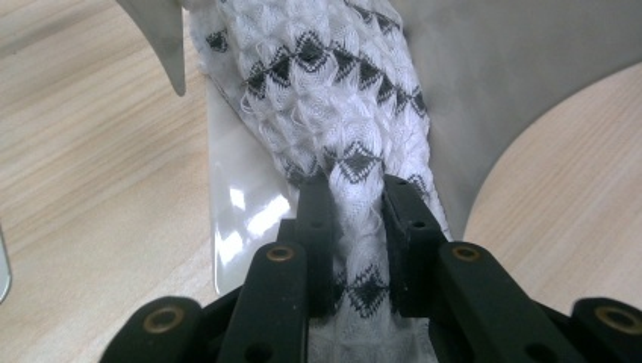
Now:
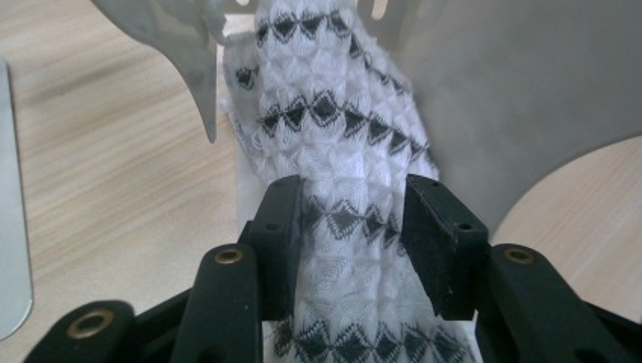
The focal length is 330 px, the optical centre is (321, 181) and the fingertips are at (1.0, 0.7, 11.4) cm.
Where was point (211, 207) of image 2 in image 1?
[192, 170]
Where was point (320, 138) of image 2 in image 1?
[313, 85]
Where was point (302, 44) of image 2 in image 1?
out of view
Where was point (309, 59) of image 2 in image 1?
[282, 4]
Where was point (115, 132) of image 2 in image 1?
[81, 93]
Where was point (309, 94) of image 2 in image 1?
[291, 41]
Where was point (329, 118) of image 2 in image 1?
[318, 62]
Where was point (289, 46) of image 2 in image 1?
out of view
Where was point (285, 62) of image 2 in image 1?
[256, 13]
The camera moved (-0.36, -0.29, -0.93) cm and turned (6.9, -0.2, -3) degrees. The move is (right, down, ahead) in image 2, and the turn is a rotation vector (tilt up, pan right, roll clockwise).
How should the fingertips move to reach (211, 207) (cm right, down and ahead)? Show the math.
In image 1: (192, 170)
Lens distortion: small
Without the rotation = (192, 170) rotated by (-6.9, 0.2, 3) degrees = (193, 203)
Shift in x = 193 − 211 = -18 px
Pixels from centre = 193 − 321 = -128 px
Depth = (focal length × move right − pixels from centre × move ahead) ÷ shift = (330 × (-0.36) − (-128) × (-0.93)) ÷ (-18) = (-118.8 − 119.04) ÷ (-18) = -237.84 ÷ (-18) = 13.2 cm
Right of the camera = (x − centre x) × depth ÷ focal length = (211 − 321) × 13.2 ÷ 330 = -4.4 cm
Down from the camera = (y − centre y) × depth ÷ focal length = (207 − 181) × 13.2 ÷ 330 = 1.0 cm
Offset = (right, down, depth) − fingertips = (-4.4, 1.0, 13.2) − (1.0, 0.7, 11.4) = (-5.4, 0.3, 1.8) cm
Between the fingers? no
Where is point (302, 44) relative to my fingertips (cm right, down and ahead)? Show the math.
In image 1: out of view, so can't triangulate
Estimated depth ≈ 12.5 cm
Right of the camera = (x − centre x) × depth ÷ focal length = (302 − 321) × 12.5 ÷ 330 = -0.7 cm
Down from the camera = (y − centre y) × depth ÷ focal length = (44 − 181) × 12.5 ÷ 330 = -5.2 cm
Offset = (right, down, depth) − fingertips = (-0.7, -5.2, 12.5) − (1.0, 0.7, 11.4) = (-1.7, -5.9, 1.1) cm
Between the fingers? no
